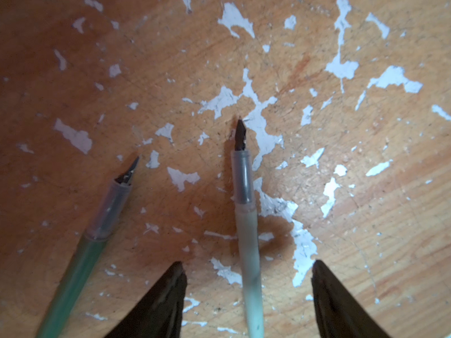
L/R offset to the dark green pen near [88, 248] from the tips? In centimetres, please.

7.8 to the left

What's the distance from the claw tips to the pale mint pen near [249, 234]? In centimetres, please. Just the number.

1.6

